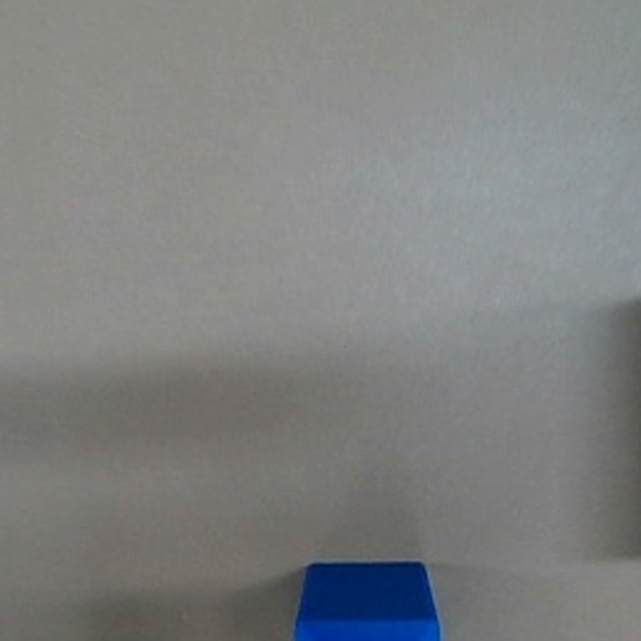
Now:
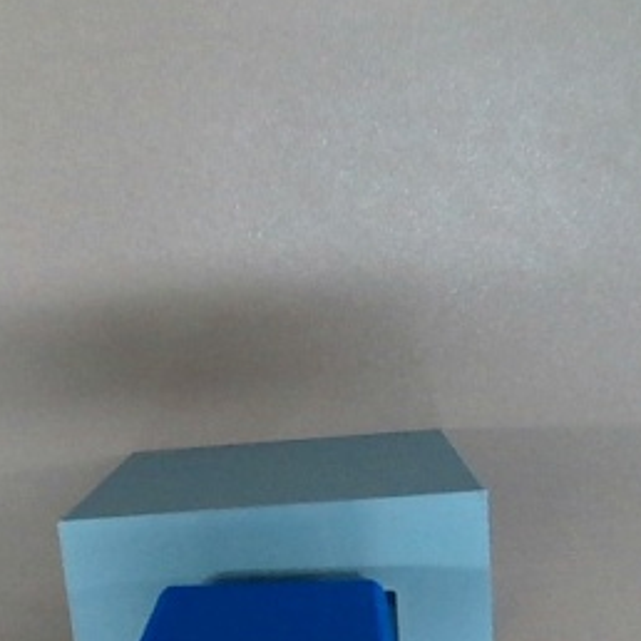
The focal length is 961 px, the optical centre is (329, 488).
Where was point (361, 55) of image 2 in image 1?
out of view
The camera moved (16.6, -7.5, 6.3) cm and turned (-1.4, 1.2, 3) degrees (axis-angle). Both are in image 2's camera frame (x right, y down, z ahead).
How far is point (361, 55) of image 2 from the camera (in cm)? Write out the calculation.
Same point in image 1: out of view, so can't triangulate
Depth: about 25.7 cm
